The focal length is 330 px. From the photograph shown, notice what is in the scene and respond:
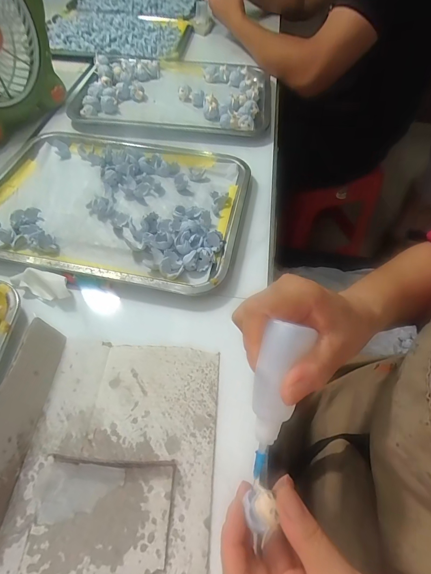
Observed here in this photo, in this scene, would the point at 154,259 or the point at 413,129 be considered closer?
the point at 154,259

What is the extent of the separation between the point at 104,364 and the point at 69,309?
81 mm

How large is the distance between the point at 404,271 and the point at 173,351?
0.245m

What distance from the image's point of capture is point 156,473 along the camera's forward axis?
261 mm

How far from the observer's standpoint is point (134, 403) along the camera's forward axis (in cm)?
29.8

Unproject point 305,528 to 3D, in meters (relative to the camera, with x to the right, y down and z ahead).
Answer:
(0.055, 0.147, 0.197)

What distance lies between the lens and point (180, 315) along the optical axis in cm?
36.1

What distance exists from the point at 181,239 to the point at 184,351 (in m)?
0.140

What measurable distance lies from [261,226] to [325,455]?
28.1cm

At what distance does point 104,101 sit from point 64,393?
1.738 ft

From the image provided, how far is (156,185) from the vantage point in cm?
46.7

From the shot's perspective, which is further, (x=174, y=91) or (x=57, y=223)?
(x=174, y=91)

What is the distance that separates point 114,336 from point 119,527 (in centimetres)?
17.6

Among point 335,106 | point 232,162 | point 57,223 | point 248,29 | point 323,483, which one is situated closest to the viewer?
point 323,483

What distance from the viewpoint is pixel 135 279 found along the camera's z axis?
14.28 inches

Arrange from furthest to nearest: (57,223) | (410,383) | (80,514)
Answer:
(57,223) > (80,514) > (410,383)

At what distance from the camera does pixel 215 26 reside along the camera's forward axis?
2.679 ft

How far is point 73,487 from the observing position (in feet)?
0.838

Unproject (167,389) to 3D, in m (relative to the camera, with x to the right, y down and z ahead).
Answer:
(-0.045, 0.096, 0.306)

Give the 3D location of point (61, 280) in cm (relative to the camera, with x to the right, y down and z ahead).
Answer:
(-16.9, -0.7, 35.7)

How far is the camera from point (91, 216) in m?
0.430

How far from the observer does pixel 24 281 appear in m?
0.363

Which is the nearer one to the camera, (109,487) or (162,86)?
(109,487)
